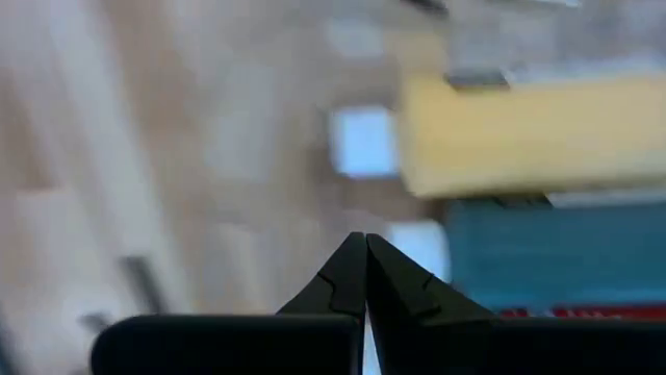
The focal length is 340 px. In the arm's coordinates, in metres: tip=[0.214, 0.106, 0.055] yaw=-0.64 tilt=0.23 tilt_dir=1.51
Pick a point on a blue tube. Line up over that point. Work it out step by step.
Blue tube: pixel (552, 250)
Spot straight below the gripper: (370, 201)
Error right in the image ≈ 0.083 m
Error up in the image ≈ -0.016 m
Image right, in the arm's axes = (cos(yaw), sin(yaw)) = (cos(-0.64), sin(-0.64)) = (0.802, -0.597)
Image up, in the arm's axes = (-sin(yaw), cos(yaw)) = (0.597, 0.802)
Move = error right * image right + error up * image up = 0.083 * (0.802, -0.597) + (-0.016) * (0.597, 0.802) = (0.057, -0.062) m
Target = tip + move = (0.214, 0.106) + (0.057, -0.062) = (0.271, 0.044) m
Distance to move = sqrt(0.057^2 + (-0.062)^2) = 0.084 m
Lined up before the move (within 0.02 m)? 0.084 >= 0.02, so no
